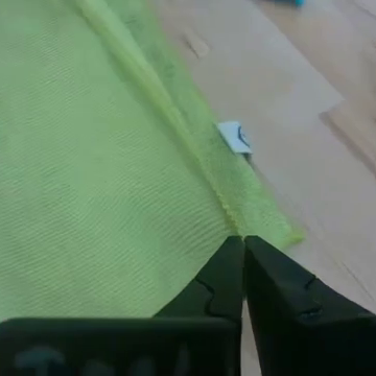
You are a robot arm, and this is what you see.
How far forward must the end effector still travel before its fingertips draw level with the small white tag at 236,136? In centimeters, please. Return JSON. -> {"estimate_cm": 9.2}
